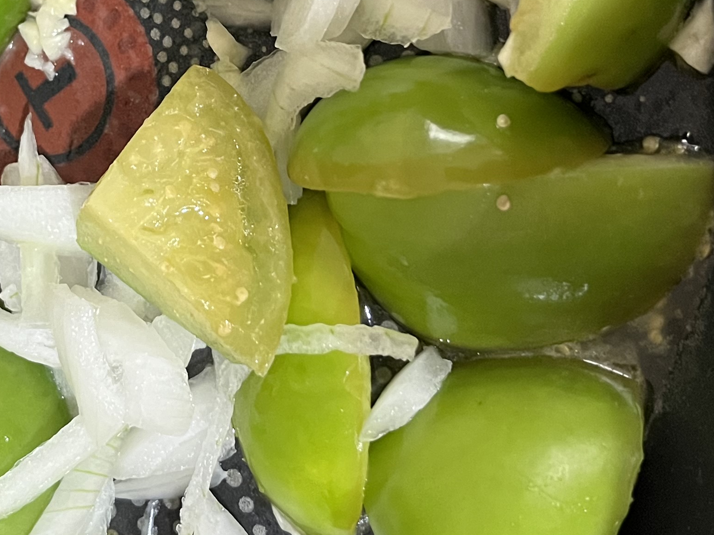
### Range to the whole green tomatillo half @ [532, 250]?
27 cm.

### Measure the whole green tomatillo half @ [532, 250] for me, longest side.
6 cm.

